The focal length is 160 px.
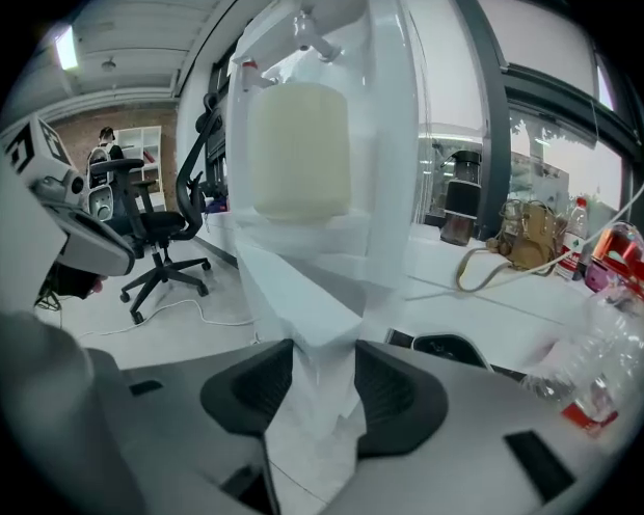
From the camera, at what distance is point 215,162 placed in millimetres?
1552

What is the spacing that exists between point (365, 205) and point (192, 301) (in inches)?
38.83

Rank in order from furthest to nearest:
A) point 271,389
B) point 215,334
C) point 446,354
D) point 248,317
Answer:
point 248,317, point 215,334, point 446,354, point 271,389

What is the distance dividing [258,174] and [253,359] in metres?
0.137

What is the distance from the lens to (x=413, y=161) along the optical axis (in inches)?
3.65

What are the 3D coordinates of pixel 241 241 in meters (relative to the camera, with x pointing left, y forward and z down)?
(0.152, 0.277, -0.031)

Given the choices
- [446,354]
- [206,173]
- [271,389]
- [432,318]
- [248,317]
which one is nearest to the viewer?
[271,389]

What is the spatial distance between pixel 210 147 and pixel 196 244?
49.21 inches

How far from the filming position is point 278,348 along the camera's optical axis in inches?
3.55

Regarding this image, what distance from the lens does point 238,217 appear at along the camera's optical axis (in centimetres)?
24.2

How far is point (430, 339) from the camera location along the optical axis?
0.300 m

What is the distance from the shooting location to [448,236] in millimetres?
373

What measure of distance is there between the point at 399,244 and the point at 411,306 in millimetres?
373

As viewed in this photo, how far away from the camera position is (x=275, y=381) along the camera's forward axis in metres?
0.076

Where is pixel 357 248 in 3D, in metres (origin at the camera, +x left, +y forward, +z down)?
(-0.030, 0.131, -0.008)

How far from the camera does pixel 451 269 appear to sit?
0.313 m

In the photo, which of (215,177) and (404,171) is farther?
(215,177)

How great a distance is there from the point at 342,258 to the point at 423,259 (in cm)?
31.9

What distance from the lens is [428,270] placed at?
1.151 feet

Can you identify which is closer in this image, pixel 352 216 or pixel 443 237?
pixel 352 216

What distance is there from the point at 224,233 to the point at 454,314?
4.408ft

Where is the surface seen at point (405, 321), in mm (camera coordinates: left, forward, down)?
(-250, 415, 190)

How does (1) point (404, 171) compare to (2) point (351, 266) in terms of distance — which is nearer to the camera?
(1) point (404, 171)
